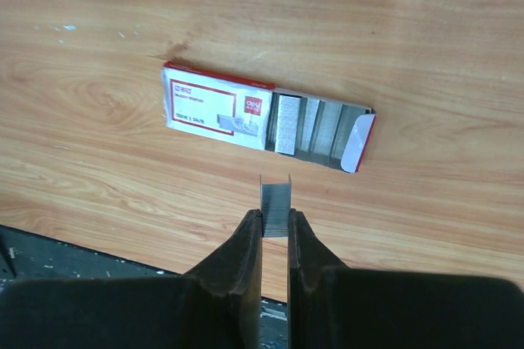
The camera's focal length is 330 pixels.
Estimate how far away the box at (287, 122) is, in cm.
19.5
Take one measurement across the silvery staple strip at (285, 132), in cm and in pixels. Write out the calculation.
Physical size ≈ 3.5 cm
Opposite edges: (283, 153), (289, 96)
Size in pixels = √((289 − 283)² + (153 − 96)²) = 57 px
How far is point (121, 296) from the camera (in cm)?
3.3
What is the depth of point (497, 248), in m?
0.202
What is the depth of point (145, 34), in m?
0.193
